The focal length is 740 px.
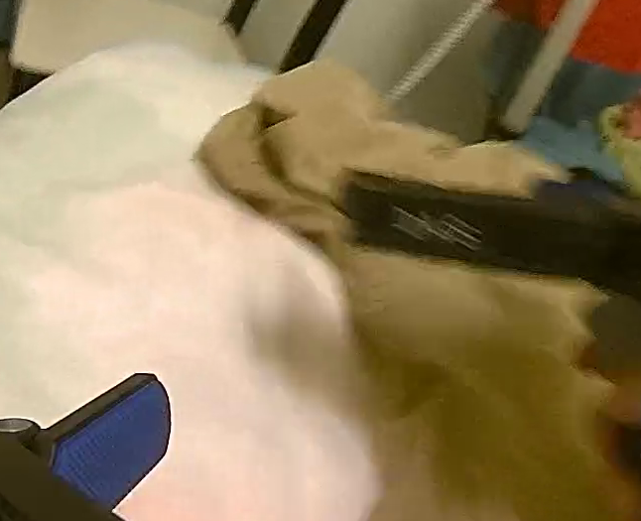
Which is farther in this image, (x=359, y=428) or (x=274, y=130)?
(x=274, y=130)

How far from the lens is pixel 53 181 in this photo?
1.096 ft

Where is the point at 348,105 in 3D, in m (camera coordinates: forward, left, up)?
(0.437, -0.016, 0.093)

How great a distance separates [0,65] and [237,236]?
1654mm

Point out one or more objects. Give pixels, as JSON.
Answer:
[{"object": "tan garment", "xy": [482, 387]}]

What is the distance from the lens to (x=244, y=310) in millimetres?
321

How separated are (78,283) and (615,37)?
987 mm

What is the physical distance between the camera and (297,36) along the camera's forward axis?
1.03m

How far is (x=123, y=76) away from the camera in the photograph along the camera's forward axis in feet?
1.41

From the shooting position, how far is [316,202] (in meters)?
0.38

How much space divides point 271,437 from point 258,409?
0.01m

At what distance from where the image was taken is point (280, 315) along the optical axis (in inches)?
12.93

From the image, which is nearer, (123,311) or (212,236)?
(123,311)

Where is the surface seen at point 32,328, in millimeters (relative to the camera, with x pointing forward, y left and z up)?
(261, 109, -27)

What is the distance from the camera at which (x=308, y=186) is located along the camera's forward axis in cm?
37.8

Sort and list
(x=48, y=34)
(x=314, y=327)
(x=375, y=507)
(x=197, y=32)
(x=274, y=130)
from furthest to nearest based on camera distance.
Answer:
(x=197, y=32), (x=48, y=34), (x=274, y=130), (x=314, y=327), (x=375, y=507)

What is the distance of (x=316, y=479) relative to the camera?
267mm

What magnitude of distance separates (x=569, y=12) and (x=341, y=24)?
2.528 ft
